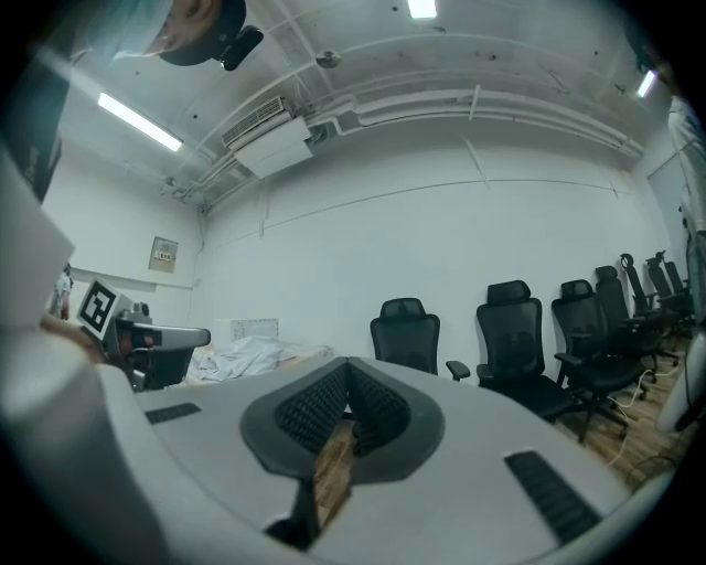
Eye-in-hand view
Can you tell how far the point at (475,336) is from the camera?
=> about 108.3cm
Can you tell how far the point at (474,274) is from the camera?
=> about 116.0cm
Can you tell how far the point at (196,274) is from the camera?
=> about 254.8cm
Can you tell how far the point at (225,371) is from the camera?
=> about 59.3cm
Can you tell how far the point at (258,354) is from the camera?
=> about 74.7cm
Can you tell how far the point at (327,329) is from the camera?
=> about 149.3cm
